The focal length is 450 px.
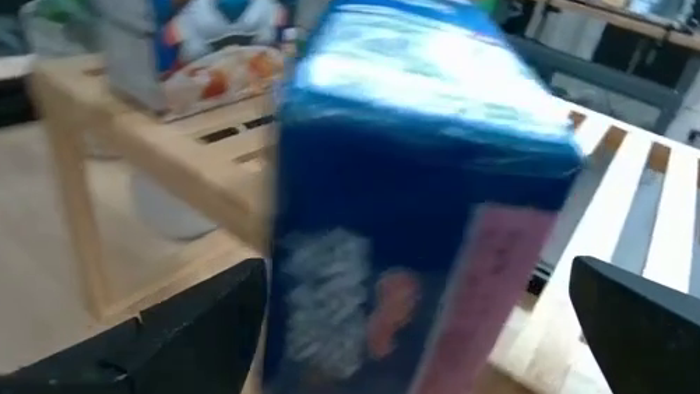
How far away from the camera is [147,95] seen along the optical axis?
195mm

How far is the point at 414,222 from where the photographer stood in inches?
2.54

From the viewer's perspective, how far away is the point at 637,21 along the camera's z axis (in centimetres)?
262.0

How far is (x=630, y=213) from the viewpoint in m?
0.219

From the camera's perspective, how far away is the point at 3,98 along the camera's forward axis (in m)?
0.499

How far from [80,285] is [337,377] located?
12.42 inches

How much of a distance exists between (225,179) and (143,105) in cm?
6.3

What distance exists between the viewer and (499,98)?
6.9cm

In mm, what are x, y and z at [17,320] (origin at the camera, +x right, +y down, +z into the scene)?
(-213, 79, 305)

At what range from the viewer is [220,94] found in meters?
0.209

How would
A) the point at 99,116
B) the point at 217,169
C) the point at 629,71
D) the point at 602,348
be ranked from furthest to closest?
the point at 629,71 > the point at 99,116 > the point at 217,169 > the point at 602,348

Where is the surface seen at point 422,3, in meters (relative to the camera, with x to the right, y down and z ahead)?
(0.019, -0.050, 0.115)

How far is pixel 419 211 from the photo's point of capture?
6.4cm

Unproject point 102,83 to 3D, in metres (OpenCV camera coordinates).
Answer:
(-0.114, -0.053, 0.217)

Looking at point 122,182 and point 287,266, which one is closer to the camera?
point 287,266

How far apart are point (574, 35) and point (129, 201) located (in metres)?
3.776

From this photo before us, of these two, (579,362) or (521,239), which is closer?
(521,239)

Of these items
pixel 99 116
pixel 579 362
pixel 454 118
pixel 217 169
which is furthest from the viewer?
pixel 99 116

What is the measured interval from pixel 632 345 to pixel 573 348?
1.87 inches

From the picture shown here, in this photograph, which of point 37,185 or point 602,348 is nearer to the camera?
point 602,348

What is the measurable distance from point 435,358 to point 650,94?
3.447 m

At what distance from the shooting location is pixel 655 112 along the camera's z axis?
2.850 meters

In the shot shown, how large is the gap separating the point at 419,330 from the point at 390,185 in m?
0.028
